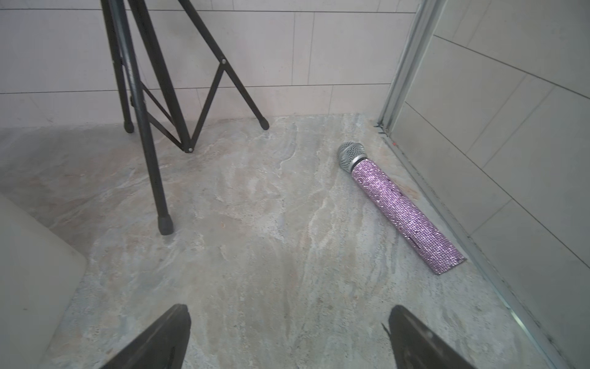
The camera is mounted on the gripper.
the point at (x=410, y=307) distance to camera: 24.0 cm
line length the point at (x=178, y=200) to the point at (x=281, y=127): 27.4 cm
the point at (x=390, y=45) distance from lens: 45.2 cm
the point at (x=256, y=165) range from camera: 39.7 cm
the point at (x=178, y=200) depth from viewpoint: 33.7 cm
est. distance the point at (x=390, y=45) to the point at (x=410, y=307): 48.5 cm
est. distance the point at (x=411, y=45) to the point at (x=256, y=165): 39.7 cm
